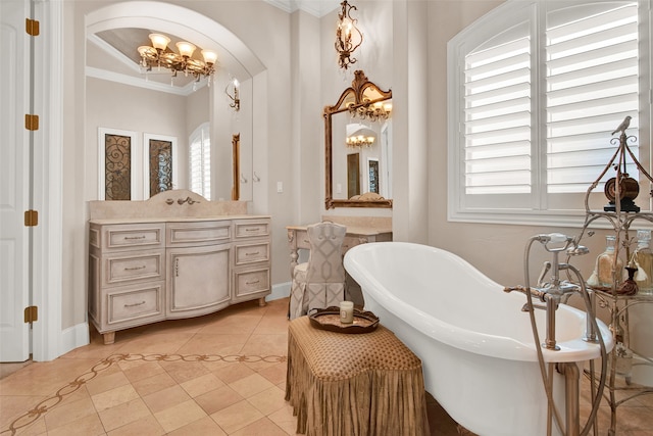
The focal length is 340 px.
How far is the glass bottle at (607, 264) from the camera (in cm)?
180.7
